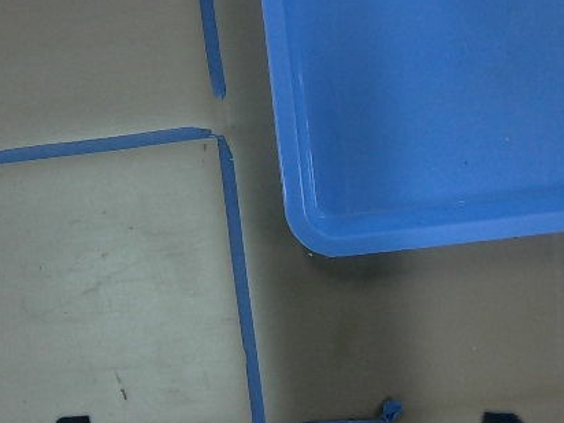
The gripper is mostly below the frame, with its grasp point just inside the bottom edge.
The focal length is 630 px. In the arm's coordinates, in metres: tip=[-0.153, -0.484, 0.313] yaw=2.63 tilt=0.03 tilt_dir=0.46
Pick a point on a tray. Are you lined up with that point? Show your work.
Tray: at (470, 17)
Where the gripper would land: (263, 216)
Gap right in the image: about 0.151 m
Gap up in the image: about 0.144 m
Image right, in the arm's axes = (cos(yaw), sin(yaw)) = (cos(2.63), sin(2.63)) = (-0.872, 0.490)
Image up, in the arm's axes = (-sin(yaw), cos(yaw)) = (-0.490, -0.872)
Move = gap right * image right + gap up * image up = 0.151 * (-0.872, 0.490) + 0.144 * (-0.490, -0.872) = (-0.202, -0.052) m
Goal = tip + move = (-0.153, -0.484) + (-0.202, -0.052) = (-0.355, -0.536) m
Distance to move = sqrt((-0.202)^2 + (-0.052)^2) = 0.209 m
Lined up (within 0.02 m)? 0.209 >= 0.02, so no
